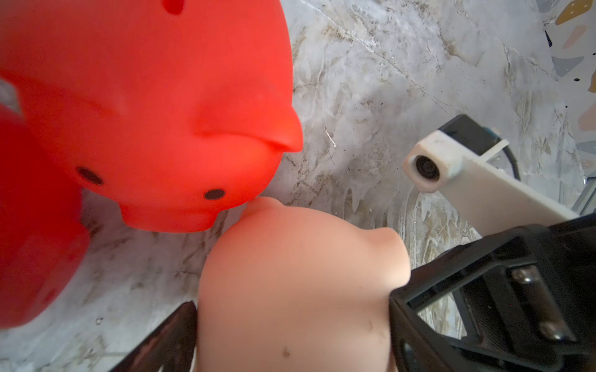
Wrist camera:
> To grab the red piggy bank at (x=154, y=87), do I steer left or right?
Left
